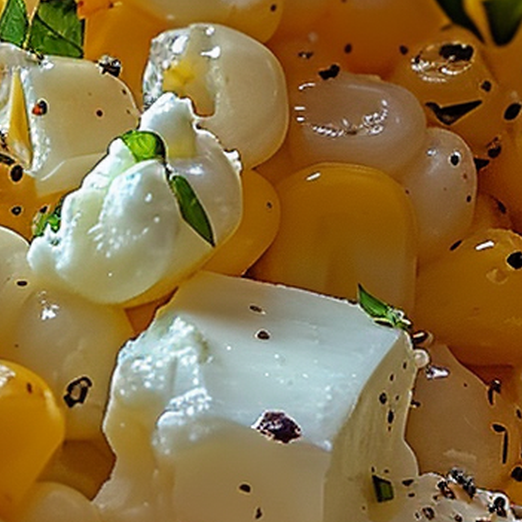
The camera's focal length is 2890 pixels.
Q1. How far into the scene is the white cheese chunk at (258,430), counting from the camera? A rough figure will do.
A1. approximately 15 cm

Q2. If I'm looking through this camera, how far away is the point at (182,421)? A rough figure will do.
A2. approximately 15 cm

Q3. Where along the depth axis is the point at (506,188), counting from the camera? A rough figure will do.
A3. approximately 17 cm

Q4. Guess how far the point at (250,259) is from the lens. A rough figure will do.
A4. approximately 16 cm

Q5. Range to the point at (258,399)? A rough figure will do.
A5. approximately 15 cm

